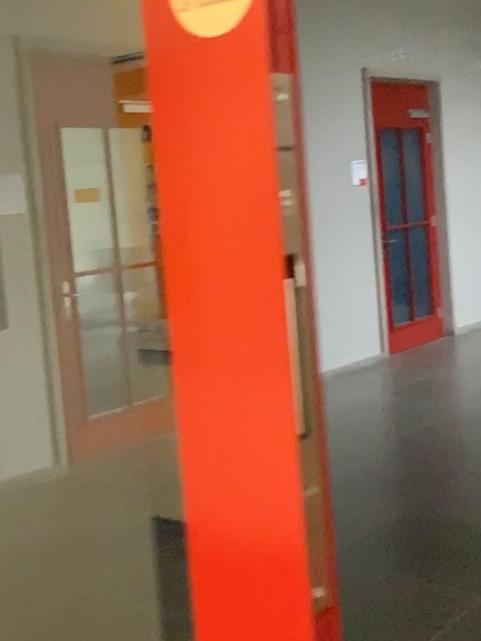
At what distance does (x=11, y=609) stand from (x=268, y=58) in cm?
105

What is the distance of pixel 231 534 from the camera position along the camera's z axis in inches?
23.1

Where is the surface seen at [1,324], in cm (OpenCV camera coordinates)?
(-33, 1, 135)

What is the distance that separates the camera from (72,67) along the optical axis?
1436 mm

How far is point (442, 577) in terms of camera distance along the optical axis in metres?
3.78

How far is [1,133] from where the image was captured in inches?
52.8

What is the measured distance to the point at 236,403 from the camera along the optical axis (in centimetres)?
58

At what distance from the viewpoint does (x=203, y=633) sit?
0.61 m

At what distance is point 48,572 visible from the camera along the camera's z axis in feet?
4.66

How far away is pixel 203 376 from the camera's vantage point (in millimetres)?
593

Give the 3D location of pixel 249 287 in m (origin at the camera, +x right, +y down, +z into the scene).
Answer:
(0.01, -0.02, 0.55)

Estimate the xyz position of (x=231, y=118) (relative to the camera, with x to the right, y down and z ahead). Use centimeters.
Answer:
(-1, -11, 55)

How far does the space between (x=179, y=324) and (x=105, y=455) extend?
0.94m

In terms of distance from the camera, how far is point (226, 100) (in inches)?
21.5
